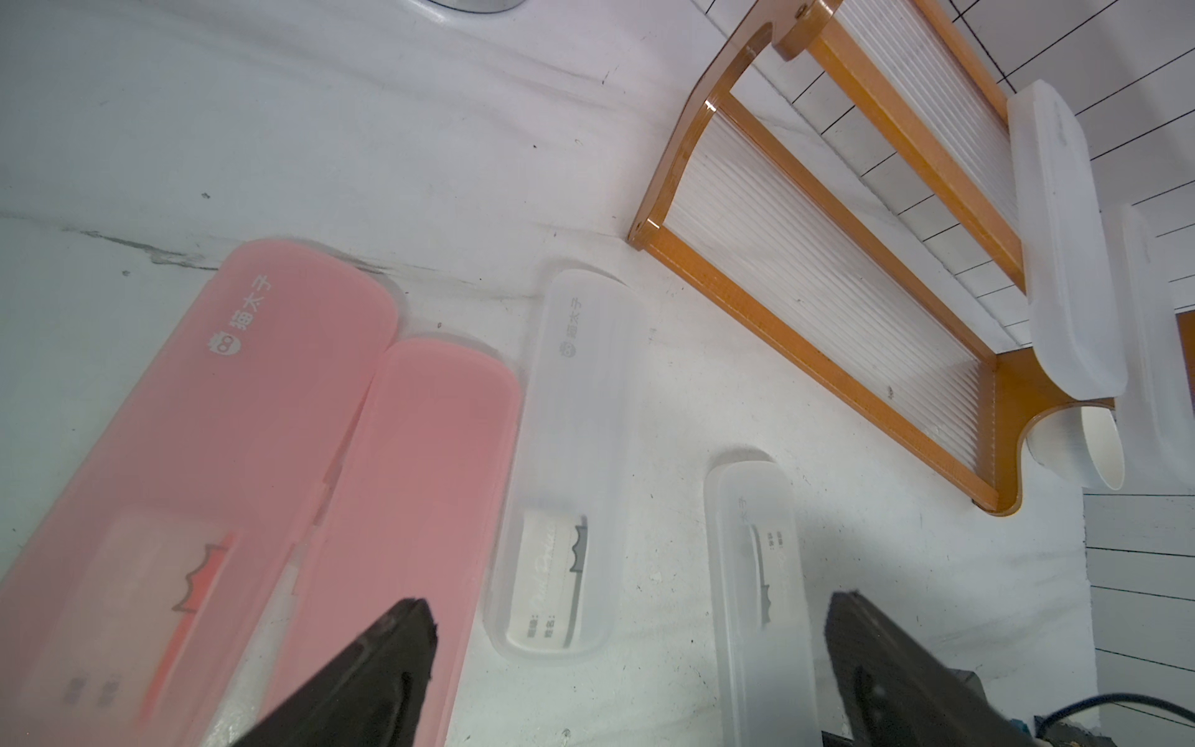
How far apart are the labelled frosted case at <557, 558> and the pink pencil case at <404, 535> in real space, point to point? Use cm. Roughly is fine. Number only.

9

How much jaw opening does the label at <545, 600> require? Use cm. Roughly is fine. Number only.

4

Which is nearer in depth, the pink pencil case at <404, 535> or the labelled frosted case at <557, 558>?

pink pencil case

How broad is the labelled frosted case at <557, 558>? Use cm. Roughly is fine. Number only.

7

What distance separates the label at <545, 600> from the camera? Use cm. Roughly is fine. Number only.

24

